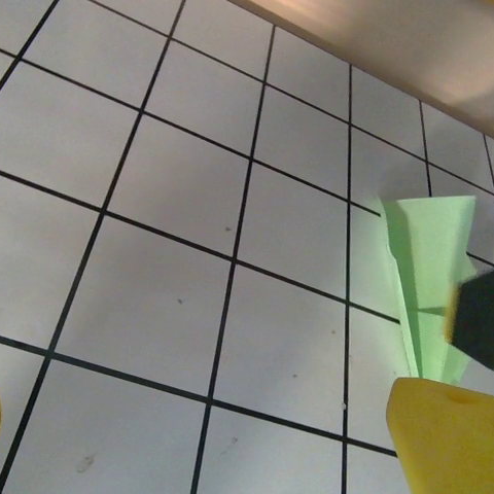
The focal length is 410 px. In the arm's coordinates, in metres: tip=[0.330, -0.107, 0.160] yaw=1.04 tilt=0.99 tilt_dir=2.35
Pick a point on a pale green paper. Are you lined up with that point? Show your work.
Pale green paper: pixel (427, 231)
Where the gripper would land, going straight down: (87, 431)
Offset right in the image ≈ 0.274 m
Offset up in the image ≈ 0.167 m
Image right, in the arm's axes = (cos(yaw), sin(yaw)) = (cos(1.04), sin(1.04)) = (0.506, 0.862)
Image up, in the arm's axes = (-sin(yaw), cos(yaw)) = (-0.862, 0.506)
Move = offset right · image right + offset up · image up = 0.274 · (0.506, 0.862) + 0.167 · (-0.862, 0.506) = (-0.005, 0.321) m
New position = tip + move = (0.330, -0.107) + (-0.005, 0.321) = (0.325, 0.214) m
Distance to move = √((-0.005)² + 0.321²) = 0.321 m
Lined up (within 0.02 m)? 0.321 ≥ 0.02, so no
